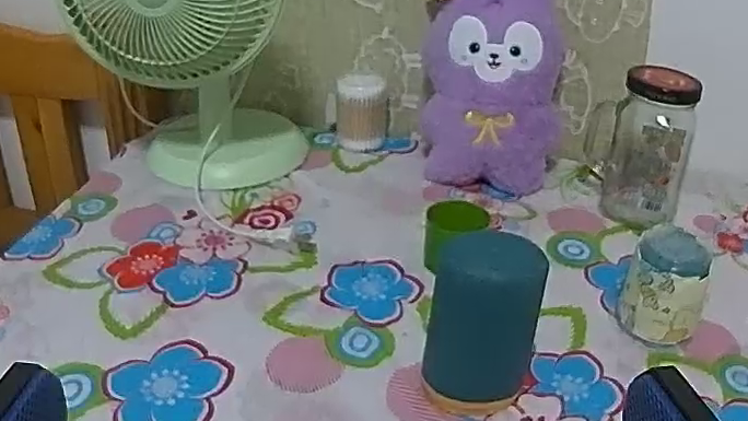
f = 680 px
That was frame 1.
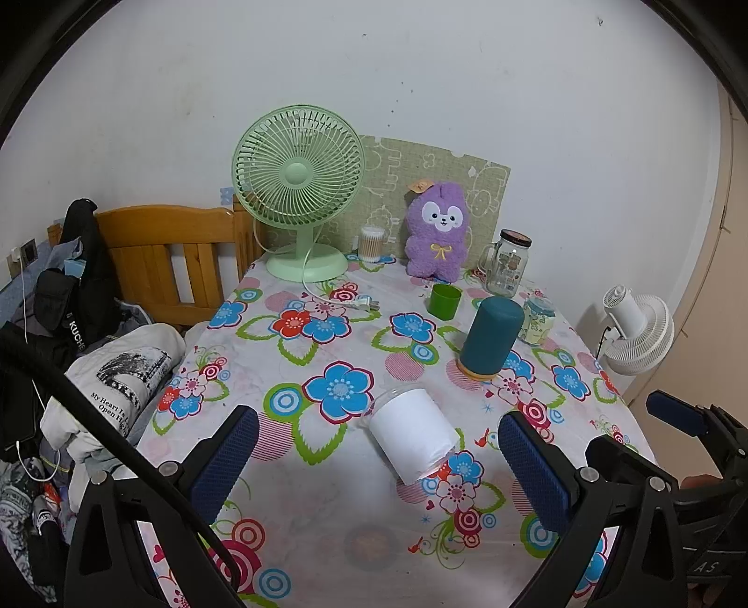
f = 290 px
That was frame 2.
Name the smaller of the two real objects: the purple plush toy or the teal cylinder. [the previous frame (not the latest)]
the teal cylinder

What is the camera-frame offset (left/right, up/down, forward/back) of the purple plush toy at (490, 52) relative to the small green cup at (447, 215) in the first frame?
right: 57 mm; up: 150 mm; forward: 90 mm

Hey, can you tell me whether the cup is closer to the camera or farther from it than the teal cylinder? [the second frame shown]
farther

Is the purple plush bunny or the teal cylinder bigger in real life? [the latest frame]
the purple plush bunny

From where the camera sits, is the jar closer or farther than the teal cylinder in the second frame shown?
farther

